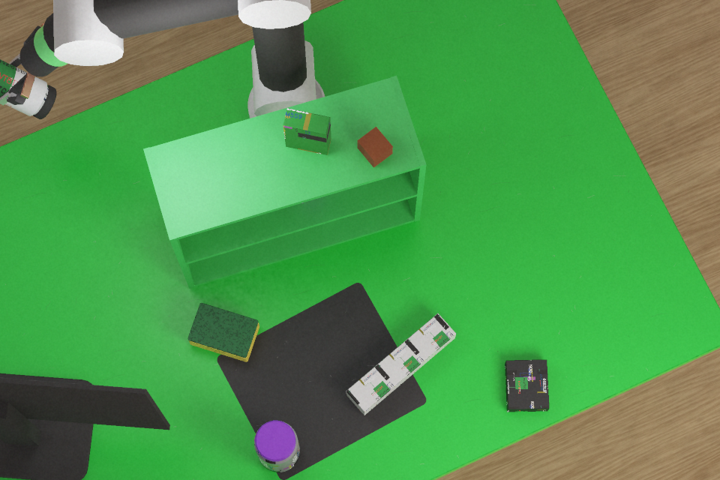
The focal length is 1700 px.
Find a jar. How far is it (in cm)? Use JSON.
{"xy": [277, 446], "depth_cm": 265.9}
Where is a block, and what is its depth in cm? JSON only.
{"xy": [374, 147], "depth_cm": 256.4}
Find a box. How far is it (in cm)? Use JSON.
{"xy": [400, 364], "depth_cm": 278.0}
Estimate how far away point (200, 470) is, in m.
2.772
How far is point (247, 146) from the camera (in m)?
2.601
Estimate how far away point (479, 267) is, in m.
2.864
